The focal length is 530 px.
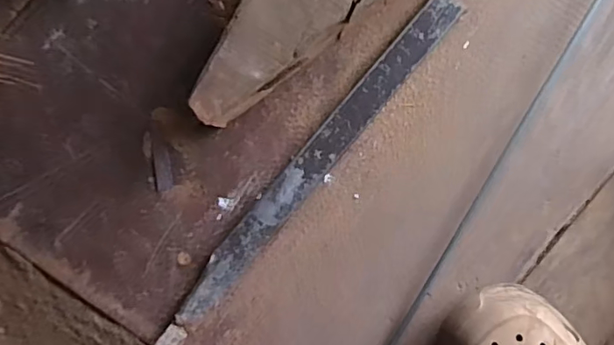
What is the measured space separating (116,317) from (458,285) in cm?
34.6

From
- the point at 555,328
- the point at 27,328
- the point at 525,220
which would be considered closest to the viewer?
the point at 555,328

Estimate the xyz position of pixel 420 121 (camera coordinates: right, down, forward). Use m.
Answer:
(0.121, -0.053, 0.542)

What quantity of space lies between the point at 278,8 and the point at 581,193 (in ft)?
1.180

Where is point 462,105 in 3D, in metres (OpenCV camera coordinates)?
(0.164, -0.070, 0.537)

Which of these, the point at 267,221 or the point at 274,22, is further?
the point at 267,221

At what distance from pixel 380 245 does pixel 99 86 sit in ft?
1.014

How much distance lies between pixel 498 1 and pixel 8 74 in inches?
18.60

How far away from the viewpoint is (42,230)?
57.9 centimetres

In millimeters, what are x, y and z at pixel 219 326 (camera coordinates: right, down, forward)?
(-83, 158, 567)

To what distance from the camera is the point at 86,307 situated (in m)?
0.588

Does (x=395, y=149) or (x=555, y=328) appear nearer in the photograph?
(x=555, y=328)

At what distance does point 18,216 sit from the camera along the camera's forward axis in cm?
58.0

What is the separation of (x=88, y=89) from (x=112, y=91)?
0.021m

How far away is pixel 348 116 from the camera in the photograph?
1.747 ft

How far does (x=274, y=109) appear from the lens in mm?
554

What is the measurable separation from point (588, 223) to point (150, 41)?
0.485 m

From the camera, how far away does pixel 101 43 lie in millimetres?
565

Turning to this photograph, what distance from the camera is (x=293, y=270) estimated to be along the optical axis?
56.0cm

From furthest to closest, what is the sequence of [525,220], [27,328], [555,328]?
[27,328] → [525,220] → [555,328]

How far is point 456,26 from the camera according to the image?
0.536m

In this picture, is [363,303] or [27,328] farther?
[27,328]

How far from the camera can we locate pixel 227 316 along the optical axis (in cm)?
56.6
